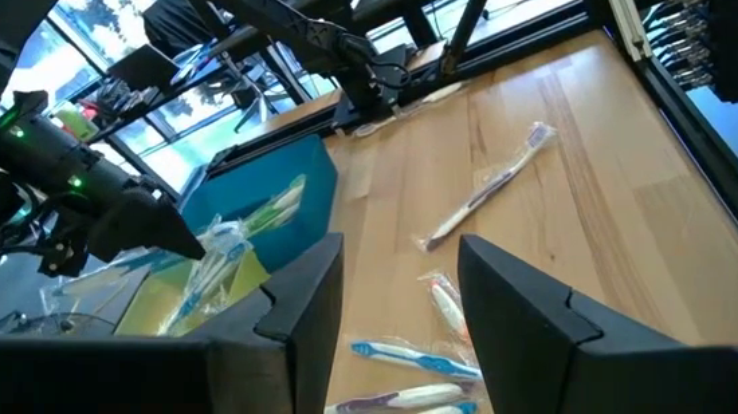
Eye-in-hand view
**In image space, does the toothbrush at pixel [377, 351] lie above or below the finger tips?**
Below

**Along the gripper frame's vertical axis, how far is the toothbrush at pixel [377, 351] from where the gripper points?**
Down 22.3 centimeters

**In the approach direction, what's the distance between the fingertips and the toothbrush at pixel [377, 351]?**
Approximately 21.3 centimeters

